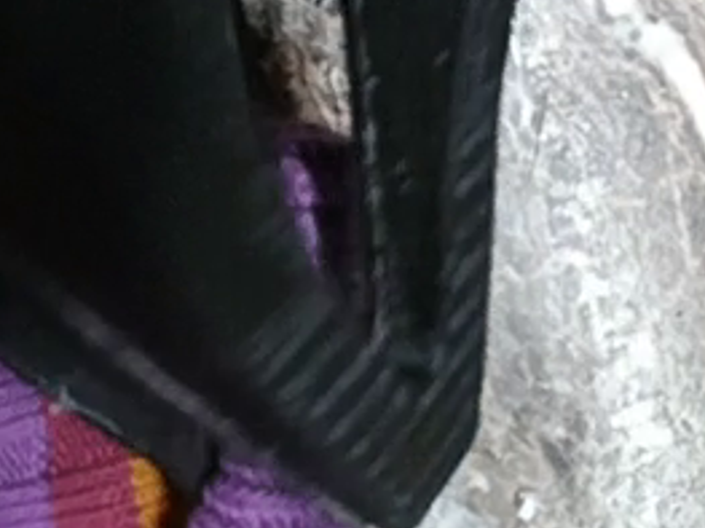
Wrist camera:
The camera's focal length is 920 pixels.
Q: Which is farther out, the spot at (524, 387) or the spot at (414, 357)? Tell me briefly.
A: The spot at (524, 387) is farther.
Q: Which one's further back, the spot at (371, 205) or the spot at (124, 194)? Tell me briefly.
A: The spot at (371, 205) sits farther back.
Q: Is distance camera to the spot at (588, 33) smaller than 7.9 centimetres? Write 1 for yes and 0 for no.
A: 0
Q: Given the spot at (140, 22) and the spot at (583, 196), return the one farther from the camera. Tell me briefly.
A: The spot at (583, 196) is more distant.
